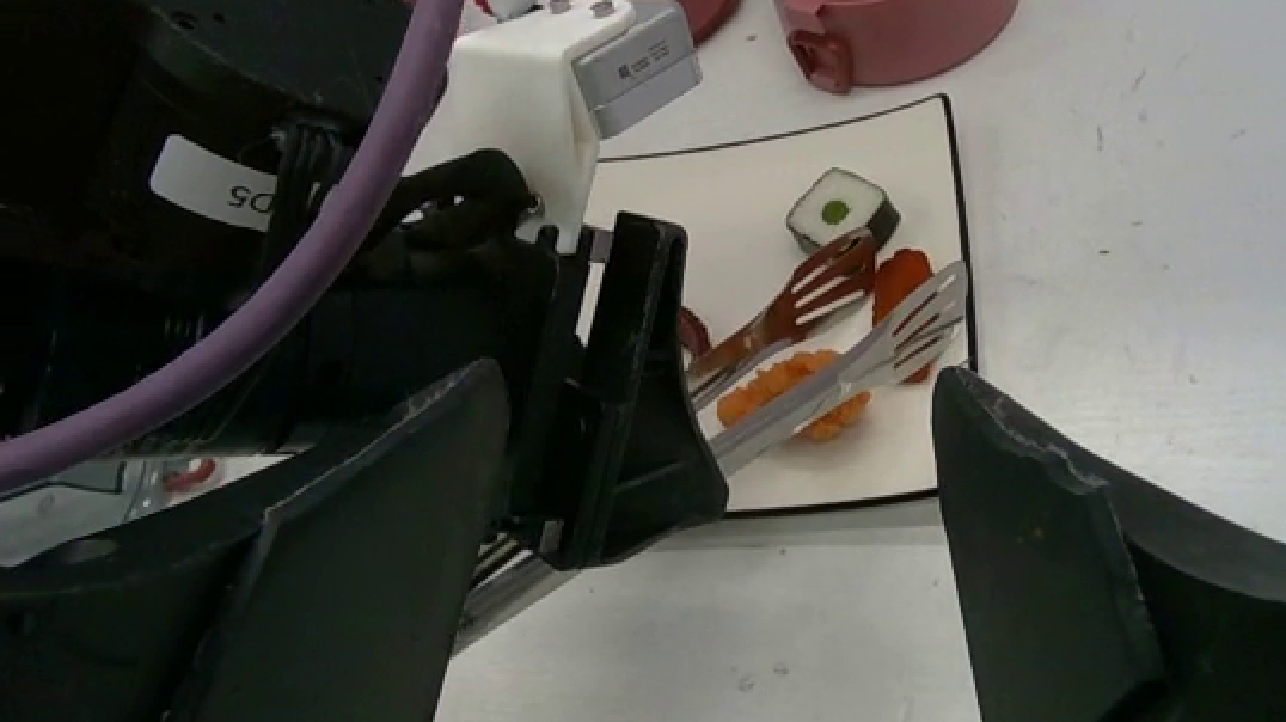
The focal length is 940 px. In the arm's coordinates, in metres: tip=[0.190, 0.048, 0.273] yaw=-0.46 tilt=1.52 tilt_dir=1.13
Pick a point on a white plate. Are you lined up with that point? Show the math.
White plate: pixel (732, 194)
Going straight down, the gripper lands at: (952, 715)
Offset right in the image ≈ -0.087 m
Offset up in the image ≈ 0.264 m
Image right, in the arm's axes = (cos(yaw), sin(yaw)) = (cos(-0.46), sin(-0.46)) = (0.896, -0.444)
Image up, in the arm's axes = (-sin(yaw), cos(yaw)) = (0.444, 0.896)
Move = offset right · image right + offset up · image up = -0.087 · (0.896, -0.444) + 0.264 · (0.444, 0.896) = (0.039, 0.275) m
Goal = tip + move = (0.190, 0.048) + (0.039, 0.275) = (0.229, 0.323) m
Length of the move = √(0.039² + 0.275²) = 0.278 m
Lined up (within 0.02 m)? 0.278 ≥ 0.02, so no
